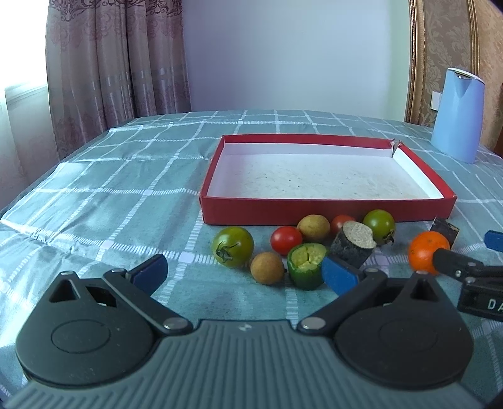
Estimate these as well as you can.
<question>Grasp planning: width of the brown round fruit?</question>
<answer>2.6 cm</answer>
<question>Grasp planning: width of the green tomato seen at <233, 245>?</question>
<answer>3.4 cm</answer>
<question>What depth would a depth sensor at the camera report for the red tomato seen at <286, 239>?</question>
<answer>19.8 cm</answer>
<question>i need the depth for the orange</question>
<answer>15.7 cm</answer>
<question>If I'm looking through this camera, how far away is the checked green cloth?</question>
<answer>29.7 cm</answer>
<question>ok so the empty red tray and the green tomato seen at <233, 245>, which one is further away from the camera in this shot</question>
<answer>the empty red tray</answer>
